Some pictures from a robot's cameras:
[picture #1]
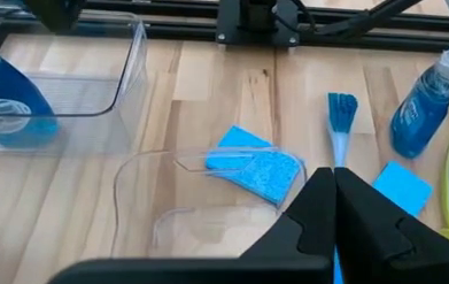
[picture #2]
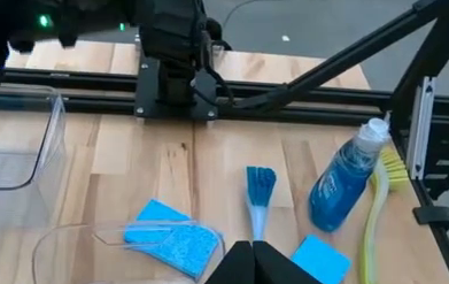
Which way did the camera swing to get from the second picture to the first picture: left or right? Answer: Left
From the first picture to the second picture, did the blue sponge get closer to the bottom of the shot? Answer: Yes
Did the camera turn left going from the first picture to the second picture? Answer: No
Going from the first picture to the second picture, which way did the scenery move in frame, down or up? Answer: Down
